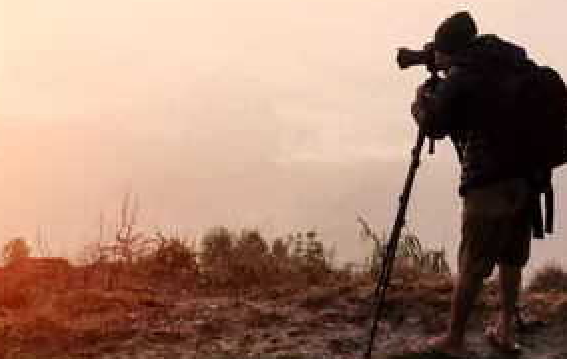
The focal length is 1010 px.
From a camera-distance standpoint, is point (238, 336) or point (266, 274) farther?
point (266, 274)

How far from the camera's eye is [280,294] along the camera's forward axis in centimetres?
1000

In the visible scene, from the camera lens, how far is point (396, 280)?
1037cm

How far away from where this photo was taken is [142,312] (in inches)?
367

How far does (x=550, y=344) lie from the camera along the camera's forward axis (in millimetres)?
8493

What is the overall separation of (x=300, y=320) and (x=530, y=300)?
224 centimetres

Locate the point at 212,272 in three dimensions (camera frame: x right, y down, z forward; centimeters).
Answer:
(-78, 101, 1109)

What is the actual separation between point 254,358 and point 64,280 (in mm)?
3277

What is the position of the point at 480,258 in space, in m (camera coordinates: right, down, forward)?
(1.49, 0.59, 7.77)

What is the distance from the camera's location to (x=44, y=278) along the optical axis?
10.6 m

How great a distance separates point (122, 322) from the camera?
29.4ft

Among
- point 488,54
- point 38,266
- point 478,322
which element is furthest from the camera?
point 38,266

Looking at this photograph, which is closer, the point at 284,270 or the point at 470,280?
the point at 470,280

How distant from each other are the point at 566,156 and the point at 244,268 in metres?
4.37

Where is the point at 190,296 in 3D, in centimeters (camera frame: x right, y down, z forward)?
(-94, 117, 1024)

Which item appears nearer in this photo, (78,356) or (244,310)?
(78,356)

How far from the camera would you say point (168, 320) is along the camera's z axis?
29.9 ft

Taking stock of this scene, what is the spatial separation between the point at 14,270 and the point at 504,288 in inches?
207

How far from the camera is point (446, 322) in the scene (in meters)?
8.99

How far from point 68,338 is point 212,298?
1927mm

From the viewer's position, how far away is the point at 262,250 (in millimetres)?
12219

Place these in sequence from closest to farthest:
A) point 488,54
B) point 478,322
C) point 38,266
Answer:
point 488,54
point 478,322
point 38,266

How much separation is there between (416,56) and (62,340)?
3735mm
